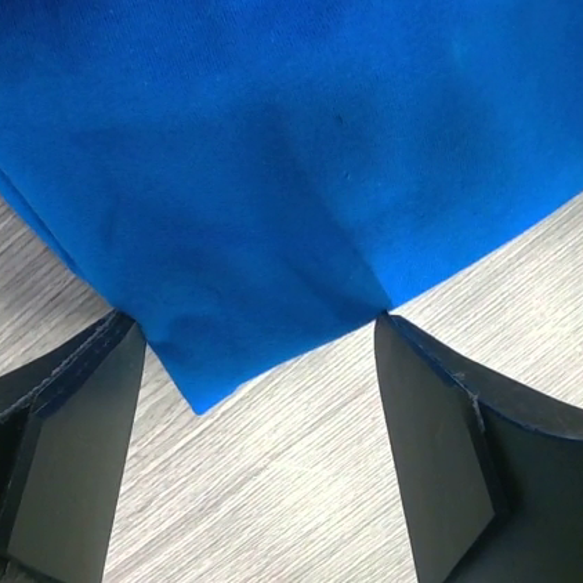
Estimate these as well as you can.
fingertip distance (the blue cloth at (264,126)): 2.1 inches
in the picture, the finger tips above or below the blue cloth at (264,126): below
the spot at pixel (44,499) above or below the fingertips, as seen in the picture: below
